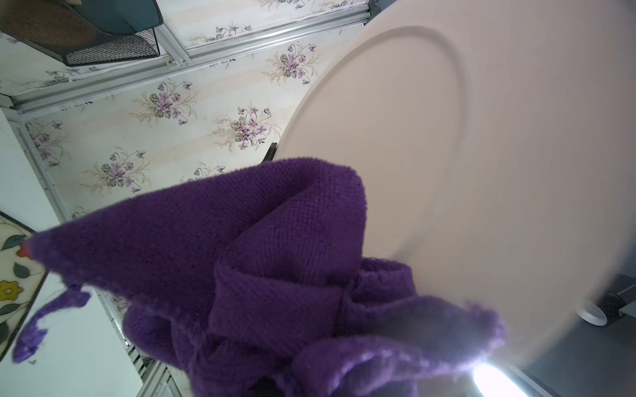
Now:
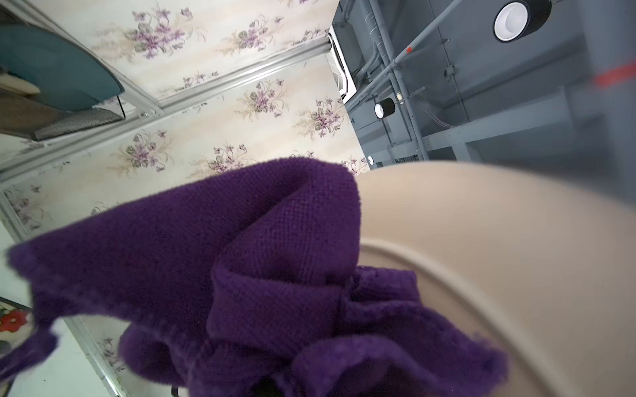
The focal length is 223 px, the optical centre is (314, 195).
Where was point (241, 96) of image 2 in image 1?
[271, 57]
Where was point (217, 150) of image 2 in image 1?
[241, 110]
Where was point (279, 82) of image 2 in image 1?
[312, 48]
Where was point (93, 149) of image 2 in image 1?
[116, 91]
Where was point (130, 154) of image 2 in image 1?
[153, 103]
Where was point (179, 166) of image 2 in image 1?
[201, 122]
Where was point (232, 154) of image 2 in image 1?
[255, 117]
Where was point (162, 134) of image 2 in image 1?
[187, 86]
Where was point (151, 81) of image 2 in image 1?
[184, 24]
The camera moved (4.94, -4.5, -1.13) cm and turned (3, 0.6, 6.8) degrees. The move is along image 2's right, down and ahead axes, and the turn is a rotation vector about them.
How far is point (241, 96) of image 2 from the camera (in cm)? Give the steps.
Match in image 1: (271, 57)
Lens distortion: small, but non-square pixels can throw off triangulation
Depth by eye ~ 70.6 cm
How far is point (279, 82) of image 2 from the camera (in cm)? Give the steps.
Match in image 1: (312, 48)
Lens distortion: small, but non-square pixels can throw off triangulation
Depth by eye ~ 72.7 cm
